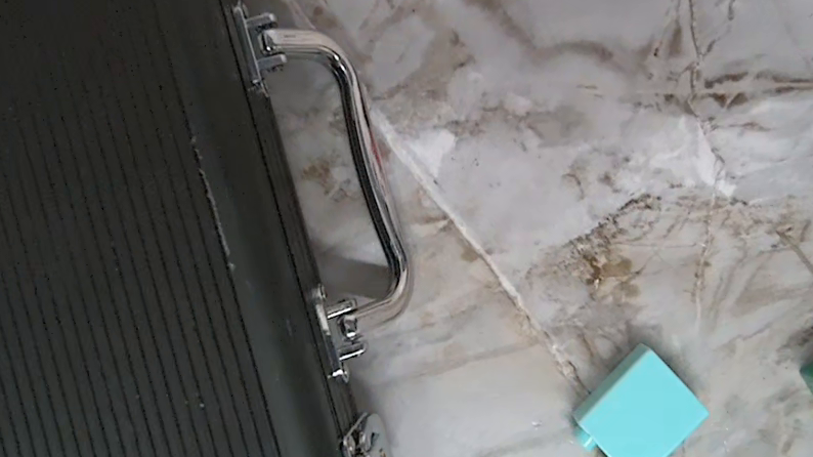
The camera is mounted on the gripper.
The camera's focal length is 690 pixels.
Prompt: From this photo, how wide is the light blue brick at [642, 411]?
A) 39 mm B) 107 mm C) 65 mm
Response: A

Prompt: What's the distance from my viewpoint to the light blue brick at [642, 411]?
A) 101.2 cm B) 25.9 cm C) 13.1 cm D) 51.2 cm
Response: B

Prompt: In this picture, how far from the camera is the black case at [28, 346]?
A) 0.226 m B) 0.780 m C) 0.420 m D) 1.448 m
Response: A

